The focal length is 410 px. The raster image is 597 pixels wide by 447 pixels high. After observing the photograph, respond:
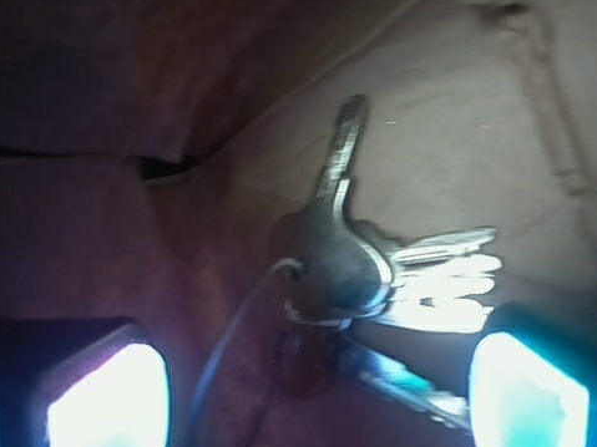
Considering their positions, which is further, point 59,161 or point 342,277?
point 342,277

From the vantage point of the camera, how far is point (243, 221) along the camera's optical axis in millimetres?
117

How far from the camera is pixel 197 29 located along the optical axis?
0.091 metres

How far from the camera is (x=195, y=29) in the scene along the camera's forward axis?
90 mm

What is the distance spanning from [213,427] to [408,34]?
0.115m

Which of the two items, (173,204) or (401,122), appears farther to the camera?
(173,204)

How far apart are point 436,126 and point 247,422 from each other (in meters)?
0.094

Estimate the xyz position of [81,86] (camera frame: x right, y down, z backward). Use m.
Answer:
(-0.042, -0.027, -0.077)

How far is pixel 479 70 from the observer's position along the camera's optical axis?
0.275 feet

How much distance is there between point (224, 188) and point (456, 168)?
65 millimetres

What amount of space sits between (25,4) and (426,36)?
0.078 metres

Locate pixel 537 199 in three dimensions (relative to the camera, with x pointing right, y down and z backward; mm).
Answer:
(48, -5, -81)

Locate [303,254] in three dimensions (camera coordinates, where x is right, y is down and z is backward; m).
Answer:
(0.001, 0.008, -0.108)

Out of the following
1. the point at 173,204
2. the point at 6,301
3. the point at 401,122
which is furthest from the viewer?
the point at 173,204

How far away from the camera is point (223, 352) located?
0.390 ft

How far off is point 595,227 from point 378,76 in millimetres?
55

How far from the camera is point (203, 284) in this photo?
0.119 m

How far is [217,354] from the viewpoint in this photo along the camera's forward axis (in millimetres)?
118

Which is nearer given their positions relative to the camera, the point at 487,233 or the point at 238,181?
the point at 487,233

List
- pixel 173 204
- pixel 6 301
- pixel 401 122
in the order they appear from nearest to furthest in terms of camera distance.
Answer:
1. pixel 6 301
2. pixel 401 122
3. pixel 173 204

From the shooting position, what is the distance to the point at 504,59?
8.1 cm

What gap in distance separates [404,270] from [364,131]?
0.112 ft

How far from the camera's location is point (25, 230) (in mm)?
76
